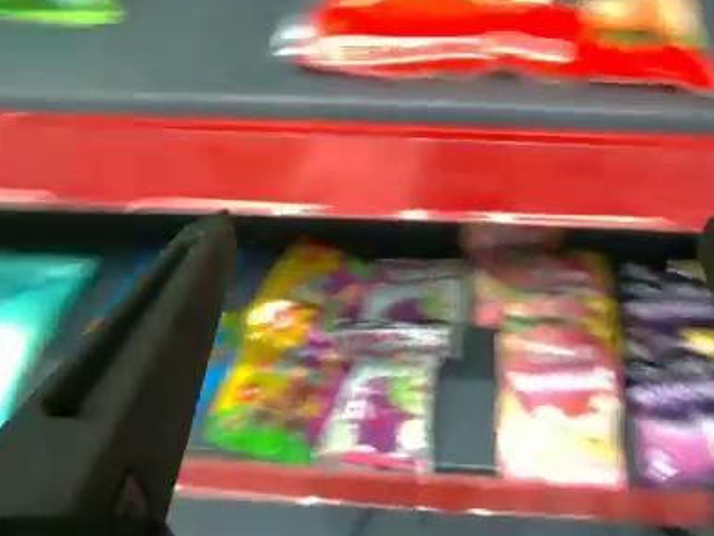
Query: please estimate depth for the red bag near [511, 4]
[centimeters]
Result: Looks like 23.5 cm.
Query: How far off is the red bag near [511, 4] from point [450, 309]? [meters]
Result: I'd say 0.441 m.
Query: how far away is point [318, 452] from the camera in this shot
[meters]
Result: It's roughly 0.574 m from the lens.
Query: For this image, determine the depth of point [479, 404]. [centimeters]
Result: Somewhere near 59.3 cm.
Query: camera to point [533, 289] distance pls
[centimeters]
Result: 64.0 cm, roughly.
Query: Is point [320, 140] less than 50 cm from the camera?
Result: yep
